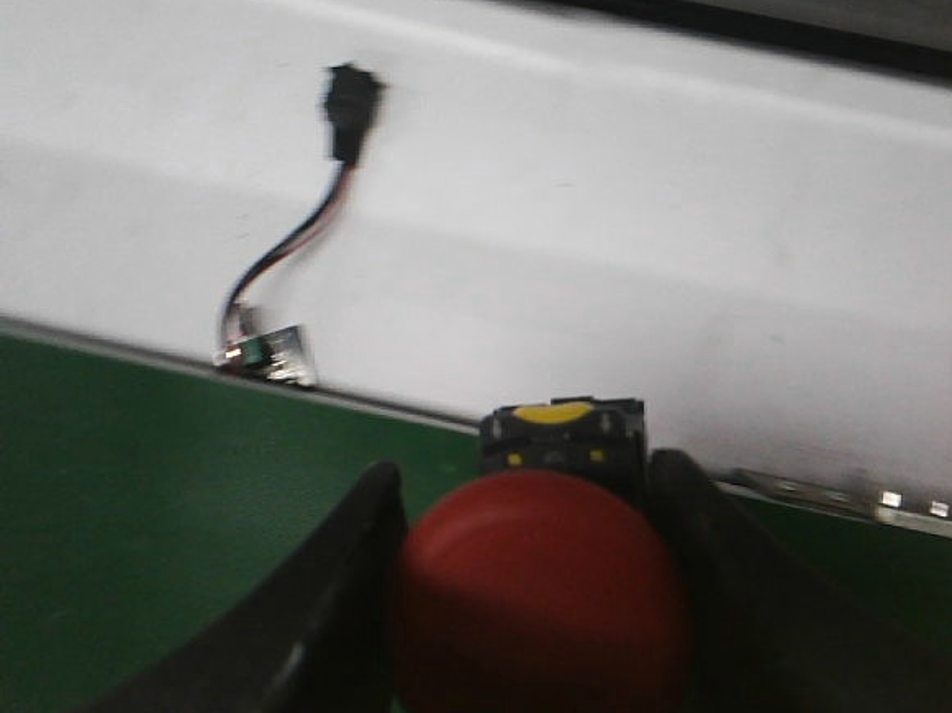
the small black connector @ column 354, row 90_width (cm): 2.0
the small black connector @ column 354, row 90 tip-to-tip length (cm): 3.8
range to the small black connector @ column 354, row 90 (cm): 33.2
